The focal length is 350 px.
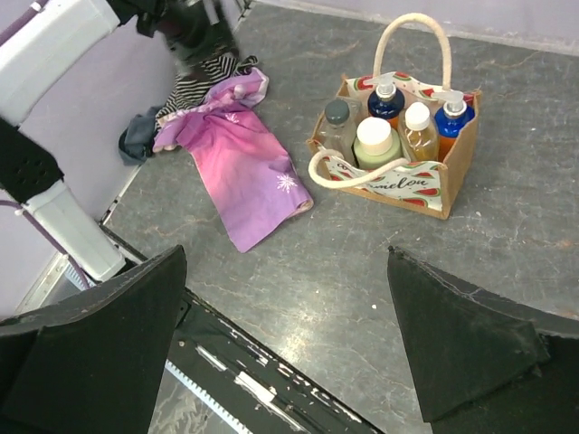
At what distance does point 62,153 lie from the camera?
0.770m

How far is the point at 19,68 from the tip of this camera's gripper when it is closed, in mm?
409

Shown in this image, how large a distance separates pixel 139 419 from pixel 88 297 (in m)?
0.043

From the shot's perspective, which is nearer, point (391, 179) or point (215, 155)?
point (391, 179)

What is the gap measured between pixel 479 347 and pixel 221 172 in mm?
703

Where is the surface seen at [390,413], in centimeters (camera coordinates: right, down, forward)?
(14.6, 28.4, 50.8)

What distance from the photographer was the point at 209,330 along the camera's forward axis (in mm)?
645

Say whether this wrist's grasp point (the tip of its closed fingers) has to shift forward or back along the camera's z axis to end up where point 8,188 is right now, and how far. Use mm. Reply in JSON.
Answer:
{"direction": "forward", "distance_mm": 250}

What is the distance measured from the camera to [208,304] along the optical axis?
0.666 metres

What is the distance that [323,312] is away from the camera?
1.940ft

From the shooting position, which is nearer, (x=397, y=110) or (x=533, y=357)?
(x=533, y=357)

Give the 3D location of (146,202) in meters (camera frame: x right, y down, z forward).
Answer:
(-0.330, -0.035, 0.810)

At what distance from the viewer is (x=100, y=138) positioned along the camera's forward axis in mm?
830

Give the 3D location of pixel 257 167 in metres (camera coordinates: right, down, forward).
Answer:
(-0.065, -0.103, 0.721)

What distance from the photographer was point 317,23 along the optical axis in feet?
2.742

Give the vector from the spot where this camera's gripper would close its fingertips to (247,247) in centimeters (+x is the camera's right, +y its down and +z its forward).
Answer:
(-7.9, 3.9, 53.2)

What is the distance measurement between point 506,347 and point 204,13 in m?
0.636

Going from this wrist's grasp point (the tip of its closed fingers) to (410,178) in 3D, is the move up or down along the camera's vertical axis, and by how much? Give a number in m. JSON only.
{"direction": "up", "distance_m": 0.075}

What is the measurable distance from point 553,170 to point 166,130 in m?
0.762

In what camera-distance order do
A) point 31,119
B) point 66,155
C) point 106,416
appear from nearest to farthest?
point 106,416 → point 31,119 → point 66,155

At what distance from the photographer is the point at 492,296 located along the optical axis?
93 millimetres

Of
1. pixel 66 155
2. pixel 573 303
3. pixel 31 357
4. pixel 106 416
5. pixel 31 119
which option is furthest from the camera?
pixel 66 155

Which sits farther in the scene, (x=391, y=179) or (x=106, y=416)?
(x=391, y=179)

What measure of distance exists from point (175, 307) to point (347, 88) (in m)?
0.512

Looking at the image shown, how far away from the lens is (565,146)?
56.0 centimetres

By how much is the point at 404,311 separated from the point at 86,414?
102 mm

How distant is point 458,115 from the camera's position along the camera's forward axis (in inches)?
18.36
